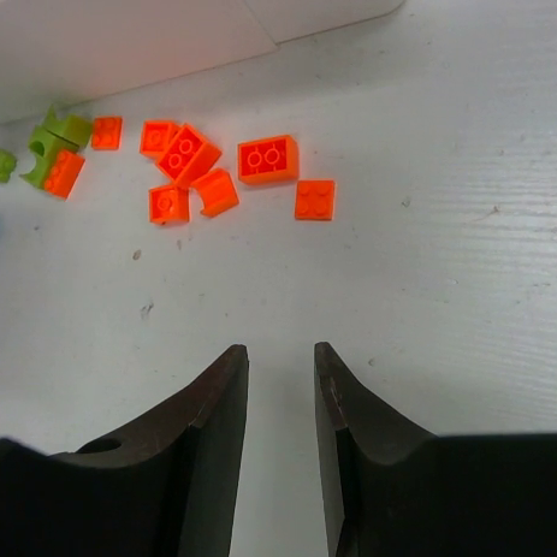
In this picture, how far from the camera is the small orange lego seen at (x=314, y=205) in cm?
19.6 centimeters
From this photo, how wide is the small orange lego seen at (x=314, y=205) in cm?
1.6 centimeters
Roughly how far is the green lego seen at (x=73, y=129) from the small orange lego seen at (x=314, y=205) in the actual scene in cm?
13.4 centimeters
